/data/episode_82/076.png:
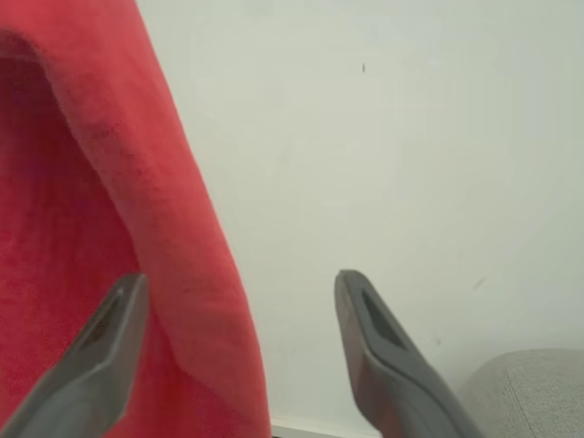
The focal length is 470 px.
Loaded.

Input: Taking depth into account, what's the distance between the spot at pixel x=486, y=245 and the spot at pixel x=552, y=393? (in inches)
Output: 7.9 in.
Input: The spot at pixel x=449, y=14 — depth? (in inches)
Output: 20.3 in.
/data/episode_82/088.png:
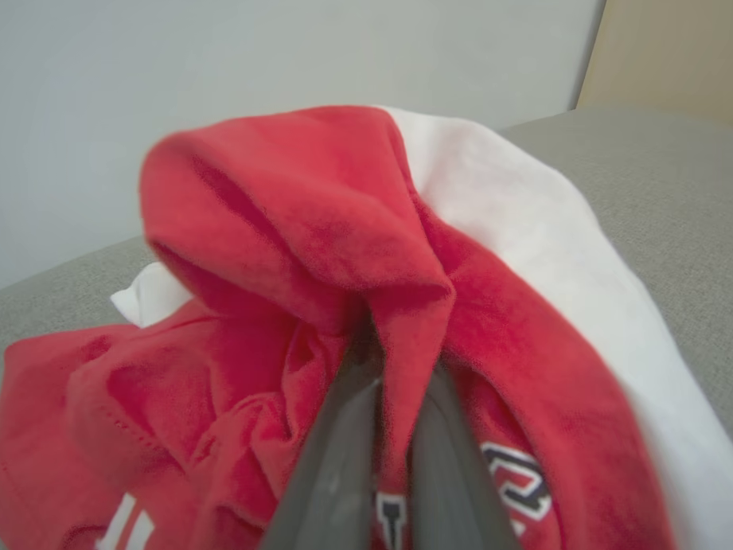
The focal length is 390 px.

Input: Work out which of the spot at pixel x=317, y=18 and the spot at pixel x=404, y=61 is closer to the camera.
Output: The spot at pixel x=317, y=18.
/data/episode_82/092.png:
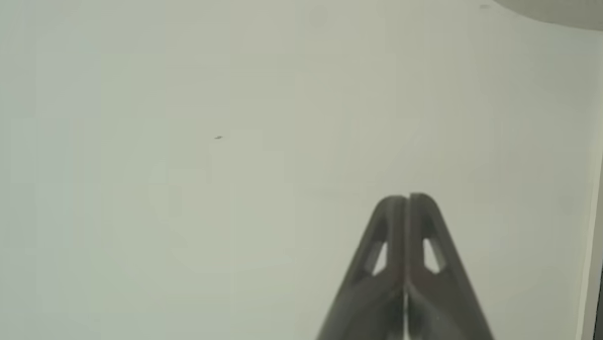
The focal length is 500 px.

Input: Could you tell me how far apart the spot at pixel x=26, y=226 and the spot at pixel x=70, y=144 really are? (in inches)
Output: 4.6 in.
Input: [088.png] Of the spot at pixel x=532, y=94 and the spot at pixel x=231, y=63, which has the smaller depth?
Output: The spot at pixel x=231, y=63.
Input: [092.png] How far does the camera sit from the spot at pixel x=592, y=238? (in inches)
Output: 26.0 in.
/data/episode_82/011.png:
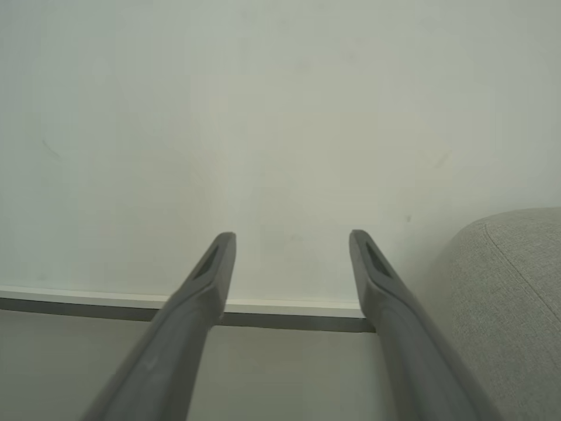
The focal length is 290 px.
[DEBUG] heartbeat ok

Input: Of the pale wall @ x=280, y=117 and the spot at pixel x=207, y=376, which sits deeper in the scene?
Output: The spot at pixel x=207, y=376.
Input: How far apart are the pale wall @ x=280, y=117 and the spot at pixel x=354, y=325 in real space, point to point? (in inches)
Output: 15.2 in.
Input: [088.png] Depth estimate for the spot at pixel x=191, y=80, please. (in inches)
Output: 15.3 in.
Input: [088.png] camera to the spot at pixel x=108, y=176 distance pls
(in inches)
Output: 15.1 in.
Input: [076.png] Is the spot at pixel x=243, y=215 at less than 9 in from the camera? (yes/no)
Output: No.
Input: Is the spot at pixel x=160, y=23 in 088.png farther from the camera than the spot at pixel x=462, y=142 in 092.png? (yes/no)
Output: No.
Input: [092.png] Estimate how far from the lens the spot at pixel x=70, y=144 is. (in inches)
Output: 25.0 in.
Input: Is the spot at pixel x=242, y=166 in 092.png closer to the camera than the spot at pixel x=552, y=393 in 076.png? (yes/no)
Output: No.
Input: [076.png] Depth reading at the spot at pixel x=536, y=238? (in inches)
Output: 22.2 in.
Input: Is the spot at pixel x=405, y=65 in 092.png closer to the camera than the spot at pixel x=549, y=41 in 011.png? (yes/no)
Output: No.
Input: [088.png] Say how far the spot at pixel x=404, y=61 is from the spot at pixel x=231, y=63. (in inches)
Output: 8.7 in.
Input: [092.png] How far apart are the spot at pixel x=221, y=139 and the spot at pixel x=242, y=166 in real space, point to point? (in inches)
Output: 1.6 in.
